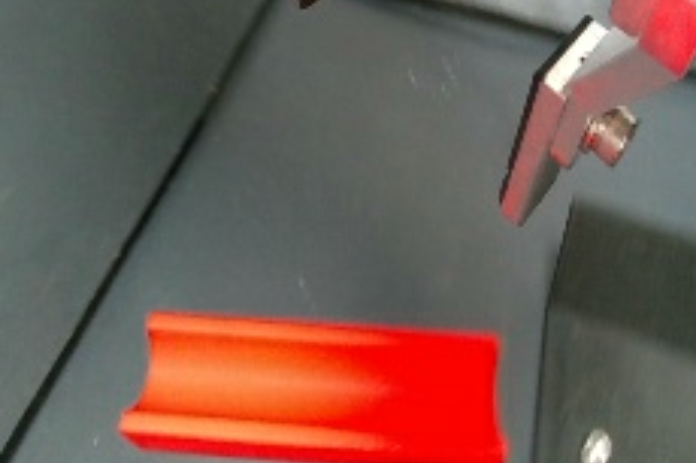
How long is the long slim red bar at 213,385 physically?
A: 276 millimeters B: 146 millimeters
B
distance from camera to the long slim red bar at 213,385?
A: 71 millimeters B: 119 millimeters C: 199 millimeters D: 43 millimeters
C
